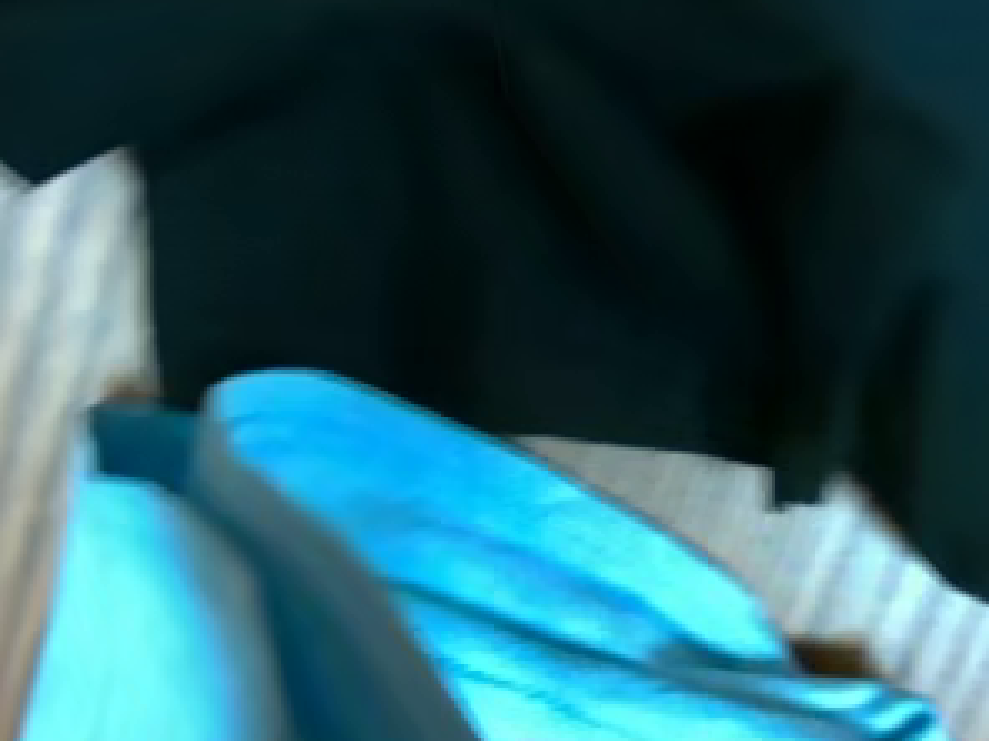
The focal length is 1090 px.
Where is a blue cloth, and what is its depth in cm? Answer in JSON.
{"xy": [549, 619], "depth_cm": 20.9}
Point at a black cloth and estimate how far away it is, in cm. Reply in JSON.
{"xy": [542, 161], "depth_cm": 17.0}
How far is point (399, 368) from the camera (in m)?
0.195
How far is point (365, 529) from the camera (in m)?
0.203
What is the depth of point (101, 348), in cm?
19.4
